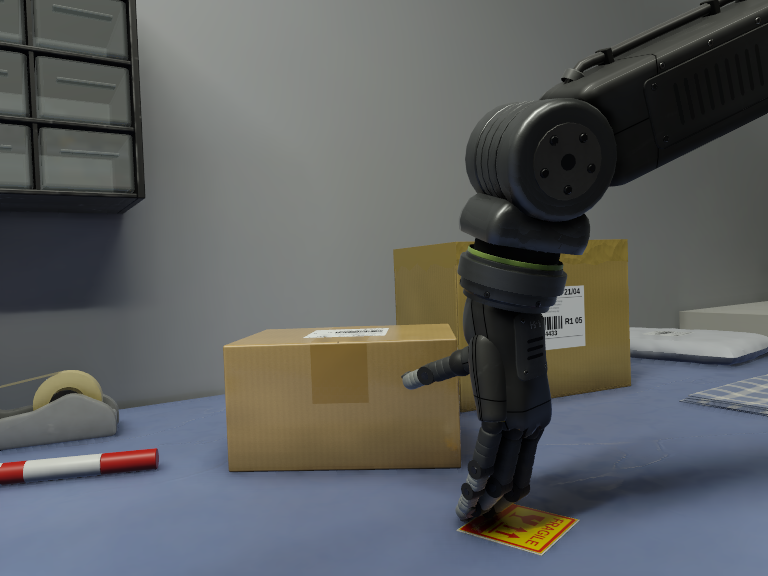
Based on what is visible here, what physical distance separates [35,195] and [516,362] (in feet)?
1.716

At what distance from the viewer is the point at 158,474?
501 mm

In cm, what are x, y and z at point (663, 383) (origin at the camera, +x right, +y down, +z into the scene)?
(38.5, 13.2, 79.8)

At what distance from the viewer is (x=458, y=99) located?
3.586 ft

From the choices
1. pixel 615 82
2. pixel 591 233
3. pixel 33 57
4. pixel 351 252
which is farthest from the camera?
pixel 591 233

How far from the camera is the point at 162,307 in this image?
2.655ft

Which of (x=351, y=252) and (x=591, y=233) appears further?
(x=591, y=233)

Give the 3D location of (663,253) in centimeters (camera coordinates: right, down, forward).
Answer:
(69.8, -8.6, 144.5)

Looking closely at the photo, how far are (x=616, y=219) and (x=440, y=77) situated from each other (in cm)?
56.5

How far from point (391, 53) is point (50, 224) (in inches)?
24.13

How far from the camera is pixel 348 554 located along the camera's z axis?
0.345 m

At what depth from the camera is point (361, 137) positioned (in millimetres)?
980

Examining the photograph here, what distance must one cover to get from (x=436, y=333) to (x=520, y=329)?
0.609 feet

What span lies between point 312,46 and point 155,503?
0.743 meters

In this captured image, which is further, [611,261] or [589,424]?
[611,261]

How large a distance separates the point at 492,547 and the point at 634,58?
0.976 ft

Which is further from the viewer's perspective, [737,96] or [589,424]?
[589,424]

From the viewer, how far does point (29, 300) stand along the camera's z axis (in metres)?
0.725

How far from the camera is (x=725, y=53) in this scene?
12.91 inches

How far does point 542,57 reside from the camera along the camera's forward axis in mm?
1214

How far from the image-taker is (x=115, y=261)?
77.7 cm

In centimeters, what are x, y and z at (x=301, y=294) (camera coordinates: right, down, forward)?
(-13.1, 1.0, 92.2)

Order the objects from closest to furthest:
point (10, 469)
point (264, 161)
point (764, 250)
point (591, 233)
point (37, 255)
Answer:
point (10, 469) → point (37, 255) → point (264, 161) → point (591, 233) → point (764, 250)
